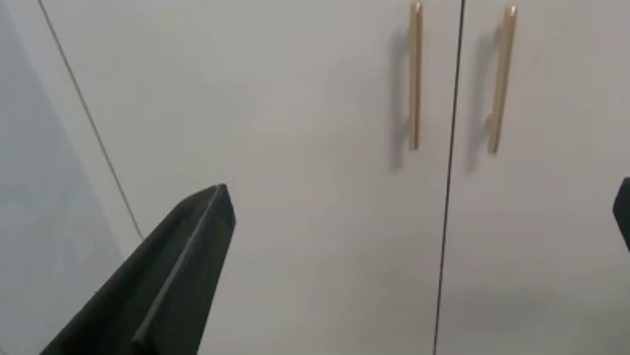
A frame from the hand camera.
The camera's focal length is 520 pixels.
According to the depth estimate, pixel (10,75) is 541 millimetres from the camera.
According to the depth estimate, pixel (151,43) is 520 millimetres from the camera.
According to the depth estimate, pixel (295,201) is 603 millimetres from the camera.
